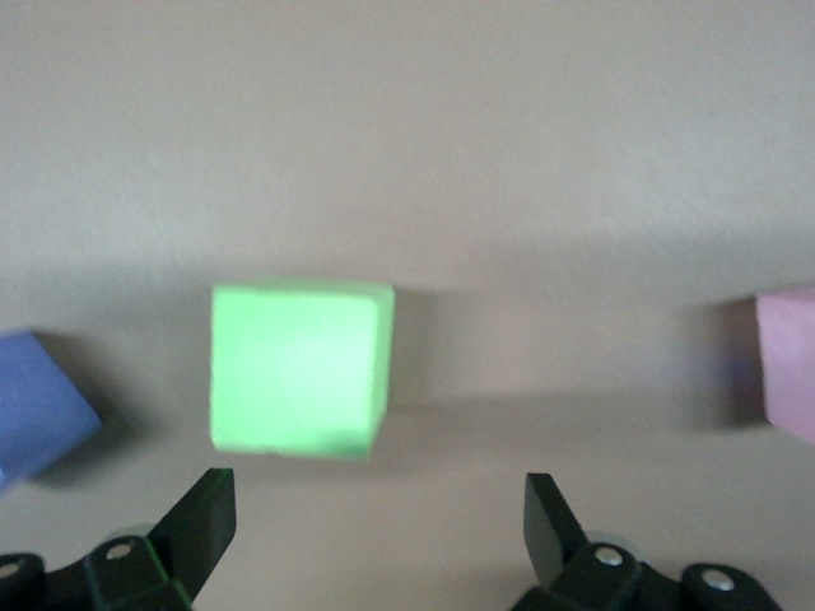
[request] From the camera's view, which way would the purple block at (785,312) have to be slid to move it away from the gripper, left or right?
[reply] right
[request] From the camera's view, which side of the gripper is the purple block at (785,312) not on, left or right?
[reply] left
